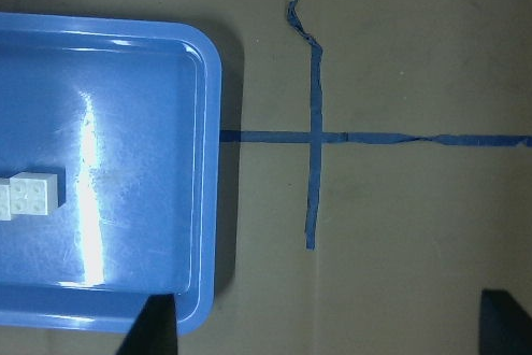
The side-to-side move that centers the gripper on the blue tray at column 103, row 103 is 7 in to the left.
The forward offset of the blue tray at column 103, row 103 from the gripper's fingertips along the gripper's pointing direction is 11 in.
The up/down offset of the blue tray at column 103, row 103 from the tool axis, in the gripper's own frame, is 2 in up.
